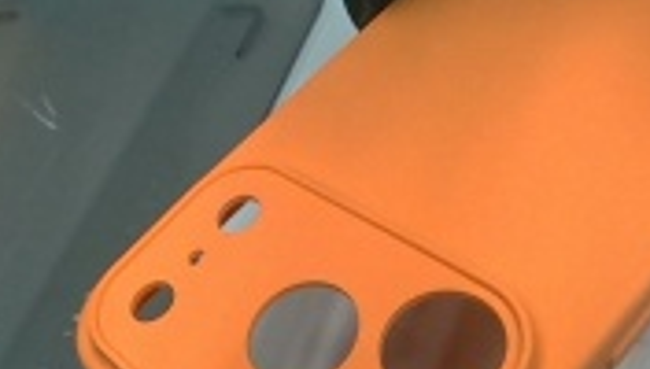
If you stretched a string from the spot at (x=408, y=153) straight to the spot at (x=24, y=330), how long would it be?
0.122 m
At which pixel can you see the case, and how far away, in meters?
(x=426, y=271), 0.118 m
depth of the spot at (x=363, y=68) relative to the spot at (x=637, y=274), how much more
0.043 m
